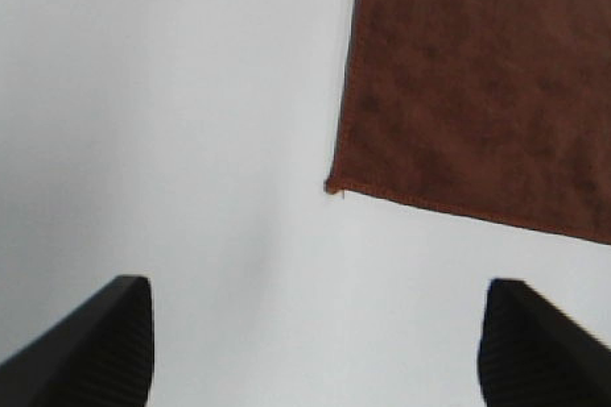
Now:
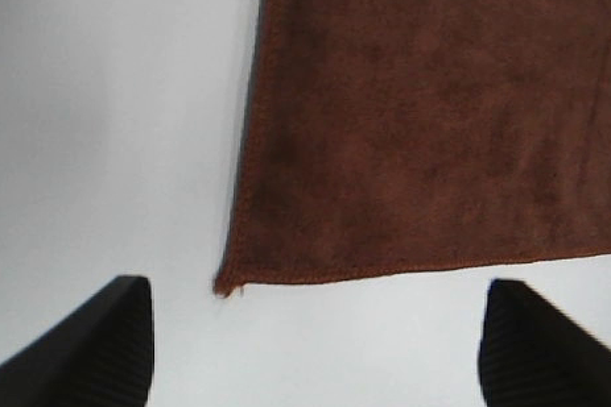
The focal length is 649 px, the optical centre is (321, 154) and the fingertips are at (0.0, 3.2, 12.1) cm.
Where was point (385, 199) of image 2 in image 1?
[446, 154]
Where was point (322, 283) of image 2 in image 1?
[401, 204]
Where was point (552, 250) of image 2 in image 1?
[598, 233]
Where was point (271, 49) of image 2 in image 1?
[360, 37]
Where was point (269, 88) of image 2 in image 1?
[359, 61]
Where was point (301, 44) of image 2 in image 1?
[380, 37]
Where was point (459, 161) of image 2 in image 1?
[504, 139]
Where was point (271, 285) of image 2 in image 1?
[364, 195]
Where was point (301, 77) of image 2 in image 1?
[380, 57]
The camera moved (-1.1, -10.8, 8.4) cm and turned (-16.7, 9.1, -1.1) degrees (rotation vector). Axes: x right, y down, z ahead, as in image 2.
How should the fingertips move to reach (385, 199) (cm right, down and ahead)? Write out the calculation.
Same point in image 1: (446, 154)
Lens distortion: small
With the camera's turn undone = (446, 154) rotated by (16.7, -9.1, 1.1) degrees = (346, -38)
Parallax in y = -38 - 199 = -237 px
Pixels from centre = -38 - 154 = -192 px
Depth = (focal length * move down - pixels from centre * move ahead) / parallax = (649 * (-10.8) - (-192) * 8.4) / (-237) = (-7009.2 - (-1612.8)) / (-237) = -5396.4 / (-237) = 22.8 cm
Right of the camera = (x - centre x) * depth / focal length = (385 - 321) * 22.8 / 649 = 2.2 cm
Down from the camera = (y - centre y) * depth / focal length = (199 - 154) * 22.8 / 649 = 1.6 cm
Offset = (right, down, depth) - fingertips = (2.2, 1.6, 22.8) - (0.0, 3.2, 12.1) = (2.2, -1.6, 10.7) cm
Between the fingers? no
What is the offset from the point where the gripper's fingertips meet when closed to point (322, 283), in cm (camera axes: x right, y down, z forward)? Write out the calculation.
Same point in image 1: (401, 204)
Lens distortion: small
With the camera's turn undone = (401, 204) rotated by (16.7, -9.1, 1.1) degrees = (298, 13)
Parallax in y = 13 - 283 = -270 px
Pixels from centre = 13 - 154 = -141 px
Depth = (focal length * move down - pixels from centre * move ahead) / parallax = (649 * (-10.8) - (-141) * 8.4) / (-270) = (-7009.2 - (-1184.4)) / (-270) = -5824.8 / (-270) = 21.6 cm
Right of the camera = (x - centre x) * depth / focal length = (322 - 321) * 21.6 / 649 = 0.0 cm
Down from the camera = (y - centre y) * depth / focal length = (283 - 154) * 21.6 / 649 = 4.3 cm
Offset = (right, down, depth) - fingertips = (0.0, 4.3, 21.6) - (0.0, 3.2, 12.1) = (0.0, 1.1, 9.5) cm
Between the fingers? no
